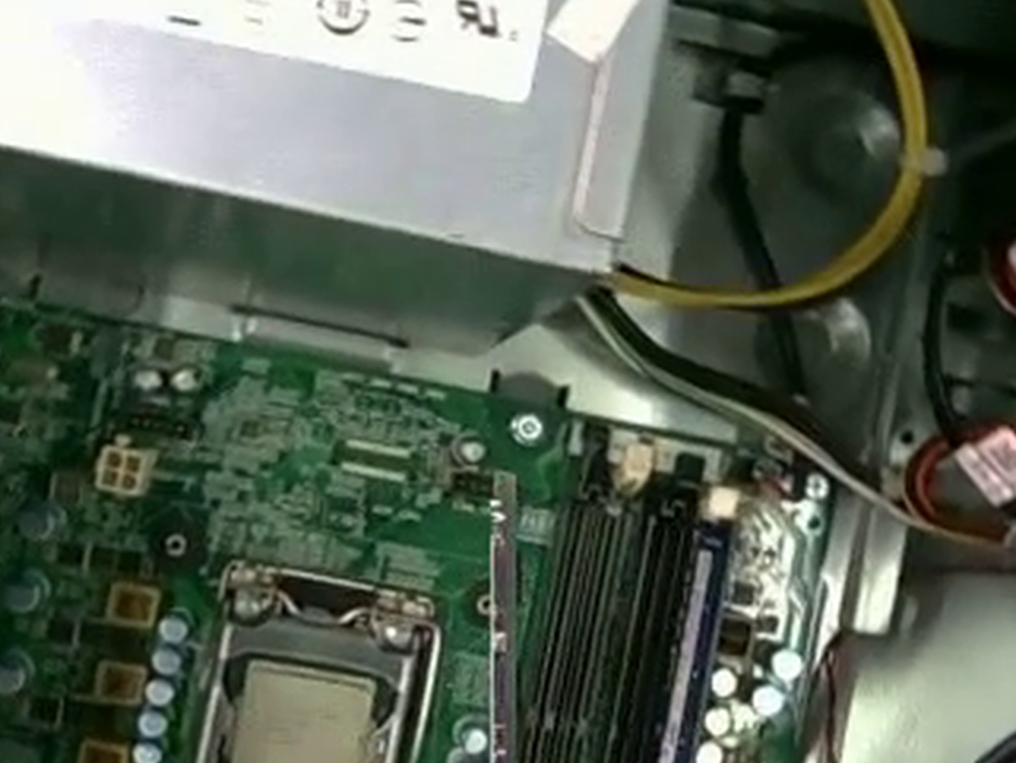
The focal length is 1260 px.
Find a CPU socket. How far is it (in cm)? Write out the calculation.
Location: (324, 660)
Opposite edges: (206, 710), (419, 746)
Apparent size = sqrt((419 - 206)^2 + (746 - 710)^2) = 216 px
Physical size: about 5.0 cm
Depth = focal length * physical size / apparent size = 1260 * 5.0 / 216 = 29.2 cm
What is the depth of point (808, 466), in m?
0.307
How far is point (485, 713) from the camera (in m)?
0.299
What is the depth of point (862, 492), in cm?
29.8
